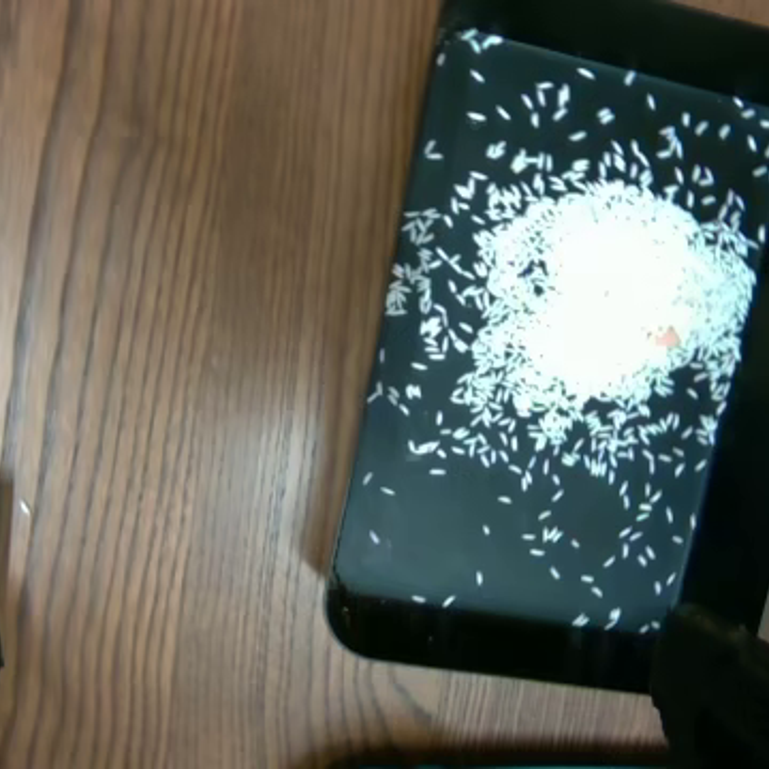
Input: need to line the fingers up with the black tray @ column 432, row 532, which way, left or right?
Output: Right
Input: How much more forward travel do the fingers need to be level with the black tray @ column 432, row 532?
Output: 0.179 meters
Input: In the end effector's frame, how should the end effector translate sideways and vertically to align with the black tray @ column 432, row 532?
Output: Right: 0.047 meters; down: 0.123 meters
